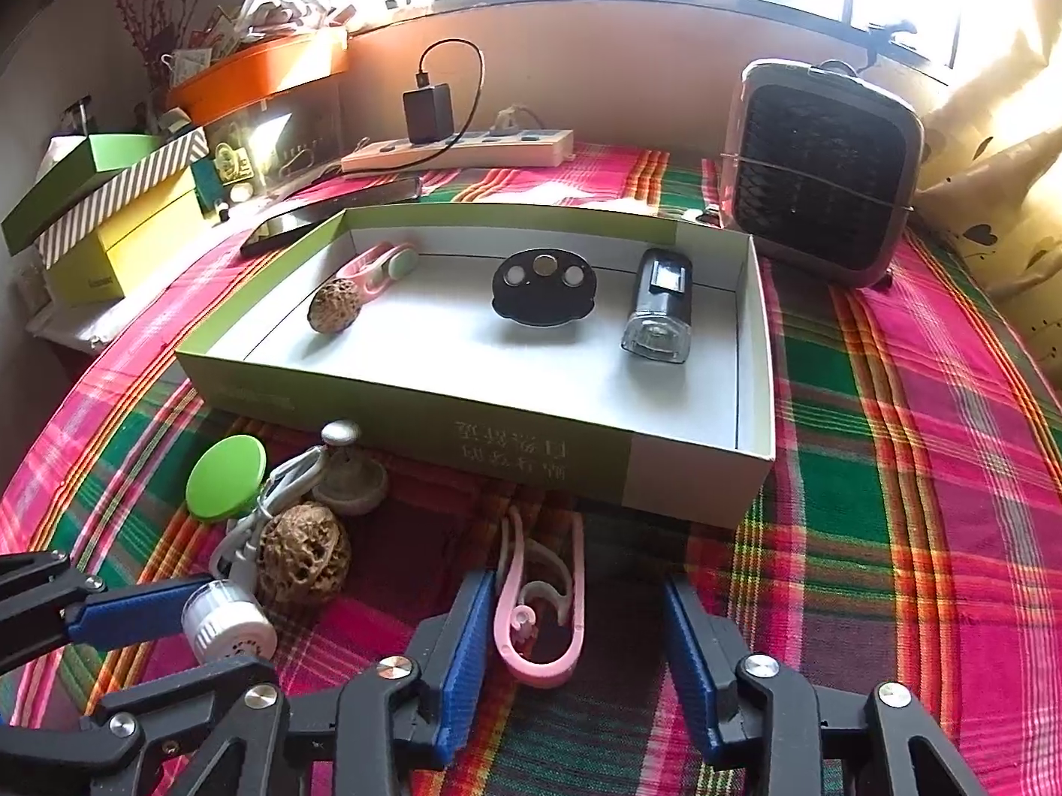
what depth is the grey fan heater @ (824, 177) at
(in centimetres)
Depth: 19.3 cm.
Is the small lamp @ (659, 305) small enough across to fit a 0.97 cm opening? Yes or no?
no
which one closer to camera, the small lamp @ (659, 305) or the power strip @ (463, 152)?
The small lamp is closest.
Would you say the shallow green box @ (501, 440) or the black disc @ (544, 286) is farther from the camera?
The black disc is further away.
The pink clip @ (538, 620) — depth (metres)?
Roughly 0.122 m.
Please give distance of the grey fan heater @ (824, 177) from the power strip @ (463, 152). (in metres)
I get 0.339 m.
